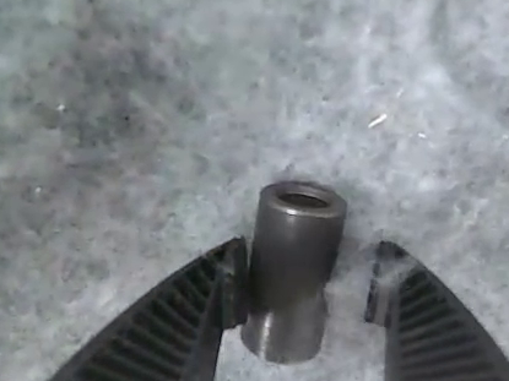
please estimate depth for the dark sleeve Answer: 11 cm.
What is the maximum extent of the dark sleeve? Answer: 4 cm.
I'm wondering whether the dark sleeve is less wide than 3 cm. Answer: Yes.
